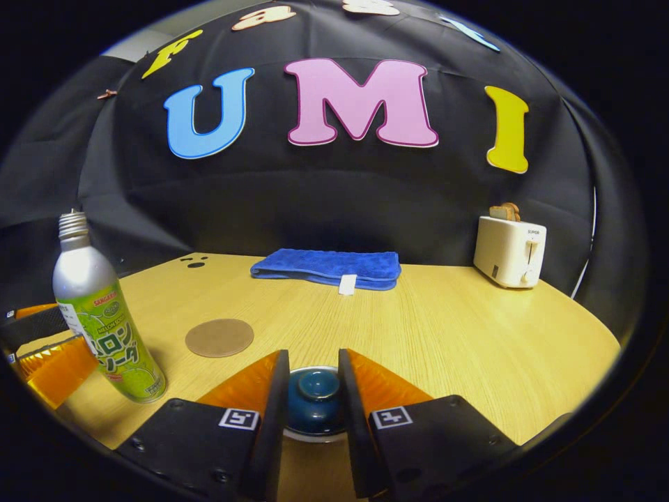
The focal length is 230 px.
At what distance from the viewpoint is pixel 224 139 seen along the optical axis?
0.492 meters

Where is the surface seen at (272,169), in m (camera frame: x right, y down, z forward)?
(-0.160, -0.250, 0.546)

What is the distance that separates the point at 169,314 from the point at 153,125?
69.4 centimetres

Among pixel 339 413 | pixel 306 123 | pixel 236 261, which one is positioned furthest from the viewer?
pixel 236 261

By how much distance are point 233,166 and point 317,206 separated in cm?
27.3

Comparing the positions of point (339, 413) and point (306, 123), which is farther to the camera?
point (306, 123)

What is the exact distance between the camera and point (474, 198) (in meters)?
0.527

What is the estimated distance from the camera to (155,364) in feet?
0.430

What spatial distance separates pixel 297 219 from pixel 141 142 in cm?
67.2

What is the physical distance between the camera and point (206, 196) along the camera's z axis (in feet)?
1.938

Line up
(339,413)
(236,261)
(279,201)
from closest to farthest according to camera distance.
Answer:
(339,413)
(279,201)
(236,261)

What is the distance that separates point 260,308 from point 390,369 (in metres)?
0.249

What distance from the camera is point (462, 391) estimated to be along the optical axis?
161mm

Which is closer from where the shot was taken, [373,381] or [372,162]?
[373,381]

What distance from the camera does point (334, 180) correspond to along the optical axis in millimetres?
554

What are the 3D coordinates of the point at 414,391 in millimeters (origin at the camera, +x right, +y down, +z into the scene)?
(41, 76, 83)

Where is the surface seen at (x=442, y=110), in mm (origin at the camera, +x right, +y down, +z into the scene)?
(289, -405, 413)

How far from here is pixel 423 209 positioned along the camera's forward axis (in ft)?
1.855

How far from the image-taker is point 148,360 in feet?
0.387

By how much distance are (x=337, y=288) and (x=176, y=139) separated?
68.6cm

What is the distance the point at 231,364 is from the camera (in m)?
0.208

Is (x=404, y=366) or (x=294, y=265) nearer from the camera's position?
(x=404, y=366)

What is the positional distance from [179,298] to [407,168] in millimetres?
634
